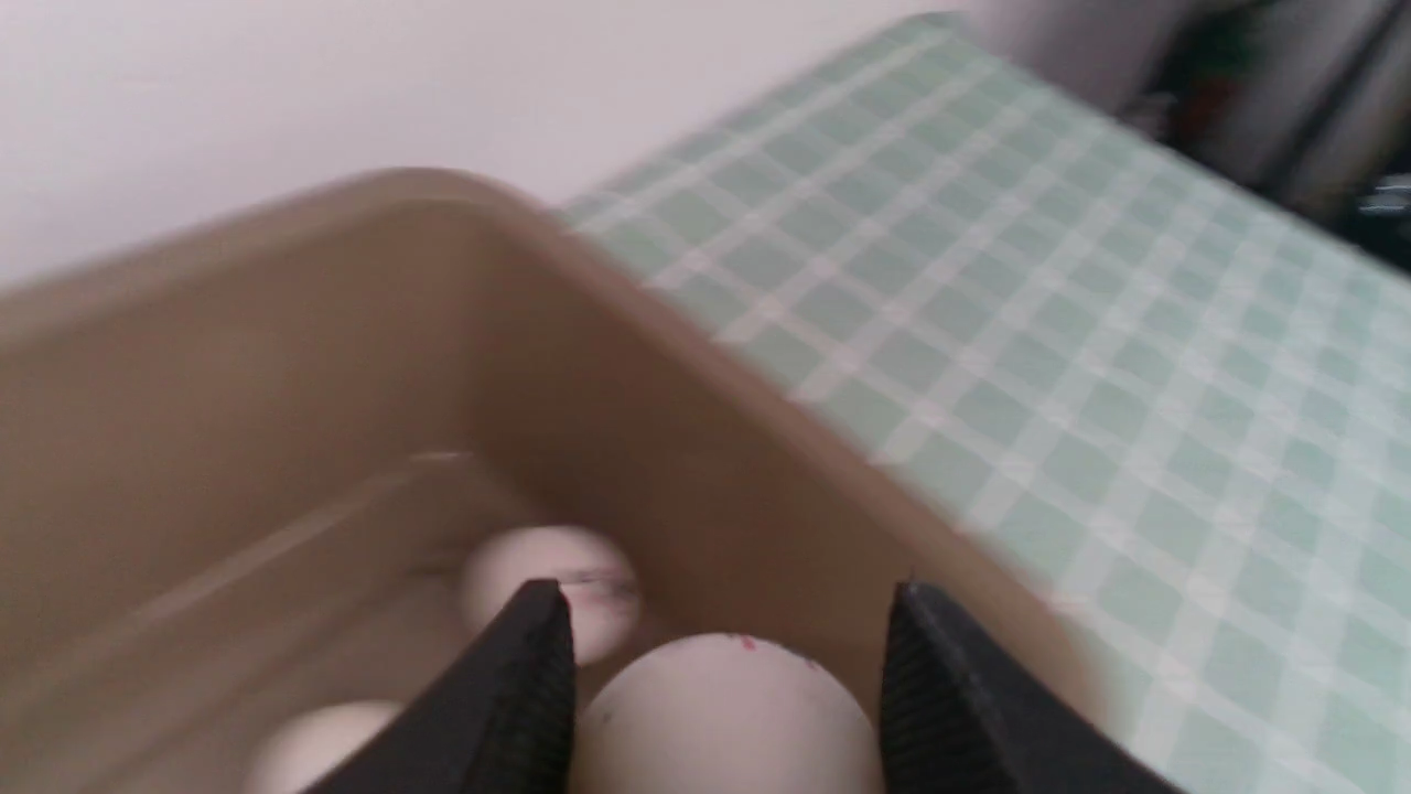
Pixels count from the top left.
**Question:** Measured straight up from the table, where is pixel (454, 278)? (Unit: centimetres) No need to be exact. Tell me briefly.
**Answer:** Measured up from the table, pixel (454, 278) is at 7 centimetres.

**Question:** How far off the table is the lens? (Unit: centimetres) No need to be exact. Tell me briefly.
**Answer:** The camera is 26 centimetres above the table.

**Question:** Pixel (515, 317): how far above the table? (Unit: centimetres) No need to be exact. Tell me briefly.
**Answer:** Pixel (515, 317) is 5 centimetres above the table.

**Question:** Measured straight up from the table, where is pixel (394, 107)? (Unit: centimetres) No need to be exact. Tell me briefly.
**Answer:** Measured up from the table, pixel (394, 107) is at 8 centimetres.

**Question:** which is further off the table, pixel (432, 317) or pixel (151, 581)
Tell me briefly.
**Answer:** The one that's higher is pixel (432, 317).

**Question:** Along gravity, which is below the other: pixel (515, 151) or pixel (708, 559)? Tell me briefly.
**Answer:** Of pixel (515, 151) and pixel (708, 559), pixel (708, 559) is lower.

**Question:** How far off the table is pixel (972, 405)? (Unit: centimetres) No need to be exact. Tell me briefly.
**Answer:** Pixel (972, 405) is 0 centimetres above the table.

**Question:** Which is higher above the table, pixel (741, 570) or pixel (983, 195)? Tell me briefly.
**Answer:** The one that's higher is pixel (741, 570).

